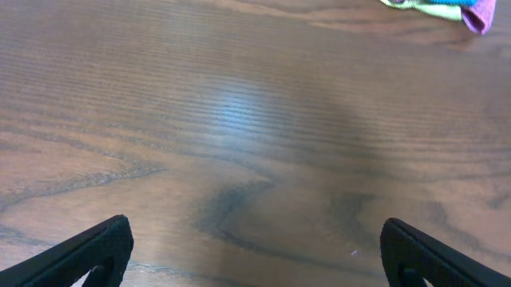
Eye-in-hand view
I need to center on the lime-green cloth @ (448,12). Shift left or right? To reach the lime-green cloth @ (448,12), the hand has to go right.
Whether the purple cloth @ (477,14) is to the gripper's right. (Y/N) Y.
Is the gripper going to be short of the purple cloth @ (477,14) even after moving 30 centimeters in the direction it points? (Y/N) N.
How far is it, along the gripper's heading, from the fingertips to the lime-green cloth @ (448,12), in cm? Along the gripper's pointing direction, the lime-green cloth @ (448,12) lies ahead of the fingertips by 26.2 centimeters.
